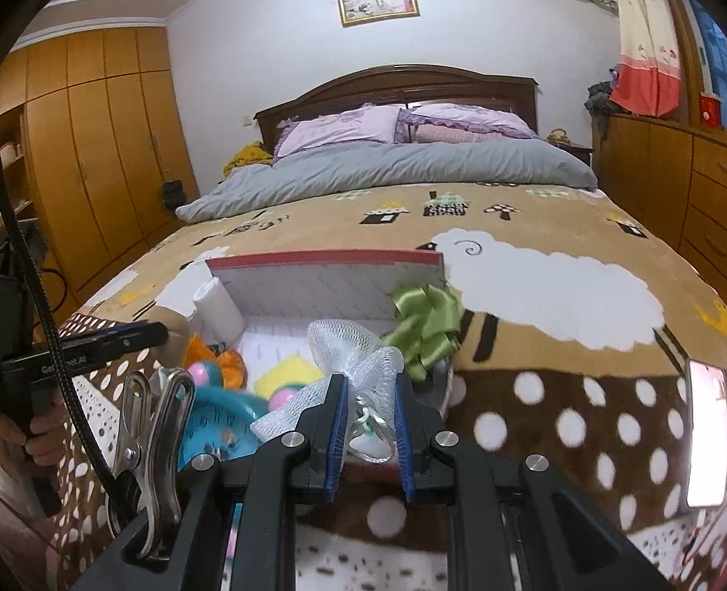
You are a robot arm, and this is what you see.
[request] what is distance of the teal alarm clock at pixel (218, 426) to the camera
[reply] About 16 cm.
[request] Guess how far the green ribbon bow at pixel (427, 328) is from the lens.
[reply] About 21 cm.
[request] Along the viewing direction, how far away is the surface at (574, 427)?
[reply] About 17 cm.
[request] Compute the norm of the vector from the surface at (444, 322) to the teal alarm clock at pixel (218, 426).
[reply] About 17 cm.
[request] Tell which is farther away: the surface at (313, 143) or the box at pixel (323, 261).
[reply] The surface at (313, 143).
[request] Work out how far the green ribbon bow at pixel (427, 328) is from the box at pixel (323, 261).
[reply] About 12 cm.
